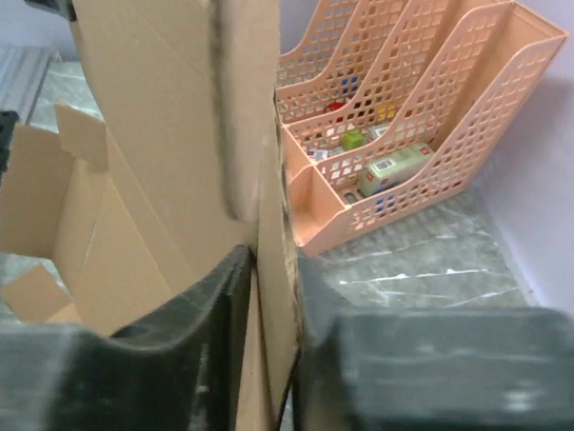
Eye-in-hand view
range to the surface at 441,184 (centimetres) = 61.5
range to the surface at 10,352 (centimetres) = 3.2
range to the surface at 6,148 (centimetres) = 62.2
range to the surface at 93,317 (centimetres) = 45.7
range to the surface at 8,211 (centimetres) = 43.1
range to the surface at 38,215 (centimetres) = 45.5
